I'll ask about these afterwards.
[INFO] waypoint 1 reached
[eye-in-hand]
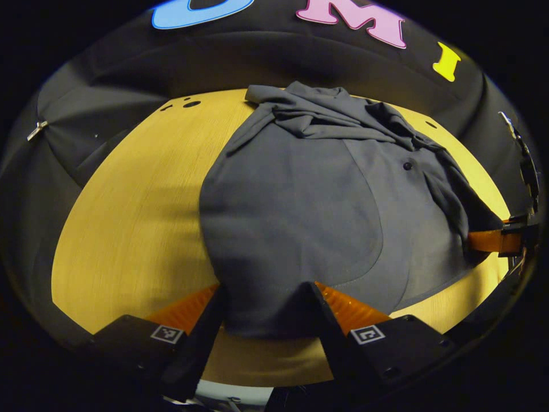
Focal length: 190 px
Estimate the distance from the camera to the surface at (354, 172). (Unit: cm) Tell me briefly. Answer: Approximately 22.7 cm.
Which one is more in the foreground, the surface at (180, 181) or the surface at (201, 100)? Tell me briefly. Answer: That's the surface at (180, 181).
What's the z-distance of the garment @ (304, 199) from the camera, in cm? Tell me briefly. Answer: Close to 19.8 cm.
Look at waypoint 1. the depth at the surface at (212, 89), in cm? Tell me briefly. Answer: Around 47.9 cm.
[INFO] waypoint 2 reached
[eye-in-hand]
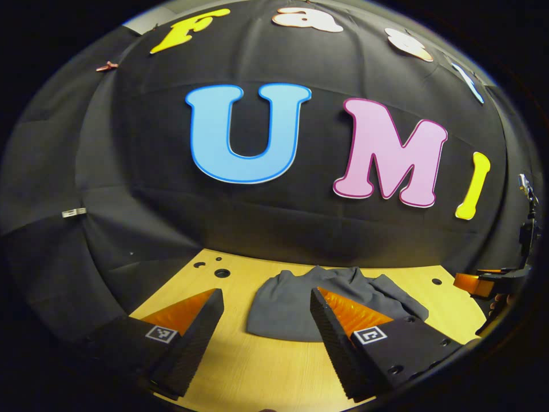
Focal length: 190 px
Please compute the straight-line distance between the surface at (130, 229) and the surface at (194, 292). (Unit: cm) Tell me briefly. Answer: Looks like 37.2 cm.
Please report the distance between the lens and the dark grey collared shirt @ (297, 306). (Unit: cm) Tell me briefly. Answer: Somewhere near 40.4 cm.
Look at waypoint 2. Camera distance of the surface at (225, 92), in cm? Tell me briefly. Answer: I'd estimate 39.2 cm.
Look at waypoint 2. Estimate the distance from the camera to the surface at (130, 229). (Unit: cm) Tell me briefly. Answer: Roughly 52.1 cm.
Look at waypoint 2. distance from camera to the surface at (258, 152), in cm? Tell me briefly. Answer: Roughly 45.6 cm from the viewpoint.
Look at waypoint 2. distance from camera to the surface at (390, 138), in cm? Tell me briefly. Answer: 38.3 cm from the camera.
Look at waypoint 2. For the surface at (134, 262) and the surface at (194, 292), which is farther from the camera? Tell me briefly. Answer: That would be the surface at (134, 262).
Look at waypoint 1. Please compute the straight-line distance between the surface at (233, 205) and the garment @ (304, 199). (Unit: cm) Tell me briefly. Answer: approx 7.6 cm
